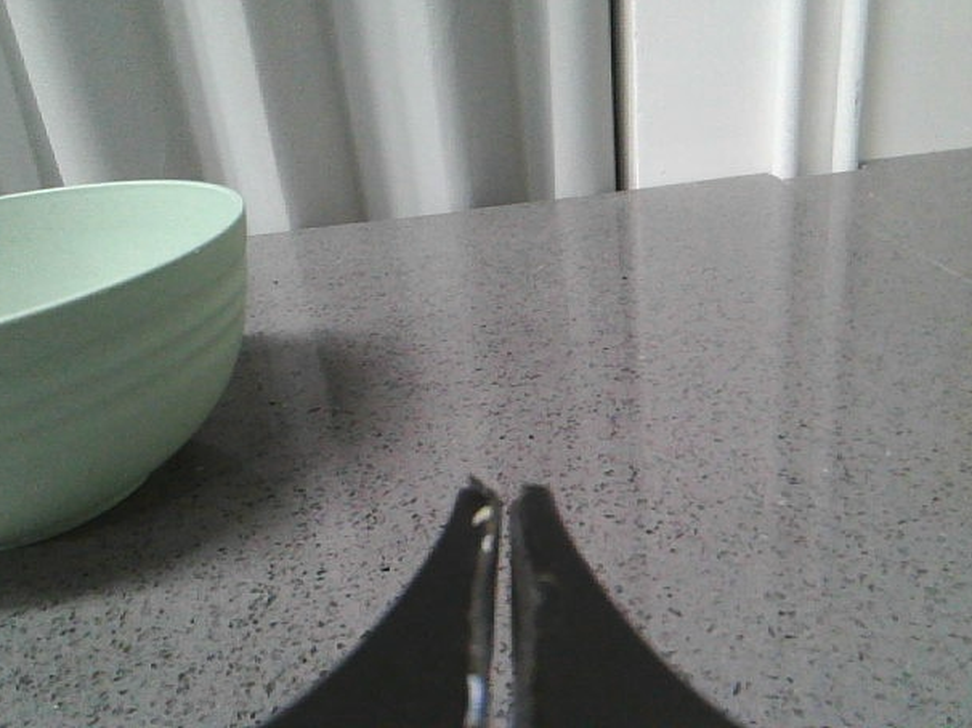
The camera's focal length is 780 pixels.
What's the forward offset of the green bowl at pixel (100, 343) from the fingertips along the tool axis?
11.1 centimetres.

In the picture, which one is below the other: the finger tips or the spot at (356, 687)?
The spot at (356, 687).

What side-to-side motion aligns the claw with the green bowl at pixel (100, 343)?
11.3 centimetres left.

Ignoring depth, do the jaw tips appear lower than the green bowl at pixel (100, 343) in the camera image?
Yes.

